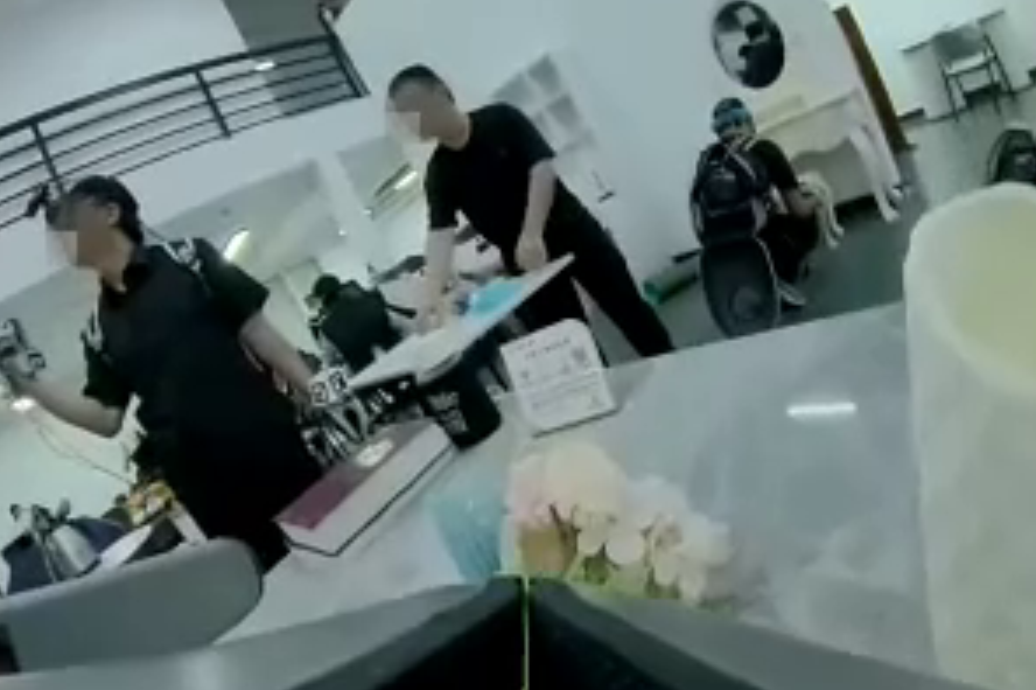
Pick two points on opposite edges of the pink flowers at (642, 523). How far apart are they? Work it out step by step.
Actual span ≈ 11.6 cm
Endpoints: (509, 497), (729, 540)
Span in the image = sqrt((729 - 509)^2 + (540 - 497)^2) = 224 px
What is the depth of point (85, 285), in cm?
357.9
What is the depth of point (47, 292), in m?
3.346
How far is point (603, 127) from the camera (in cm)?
364.1
